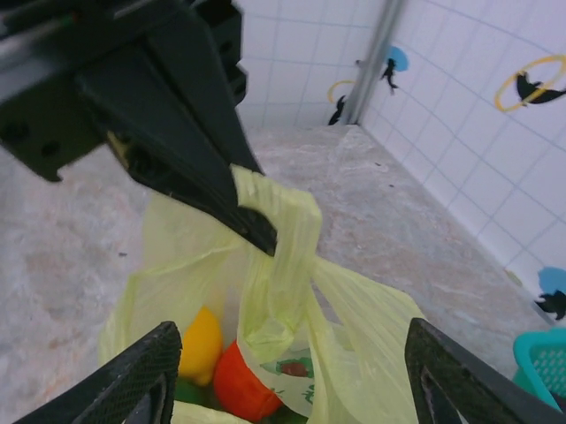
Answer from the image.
I'd like the distance from the camera to point 189,31.
Answer: 4.4 inches
Find the distance between point 357,215 and the camera.
Answer: 23.0 inches
Is point 6,93 more in the foreground than point 535,174? (Y/N)
Answer: Y
Could you work out the distance between point 200,104 and point 357,215?
Answer: 19.6 inches
Point 167,94 and point 6,93: distance?
Answer: 1.6 inches
Point 167,94 is how far from the camera?
Answer: 4.2 inches
the depth at point 30,94?
Answer: 3.8 inches
Looking at this photo, what's the depth of point 200,104?
Answer: 4.3 inches
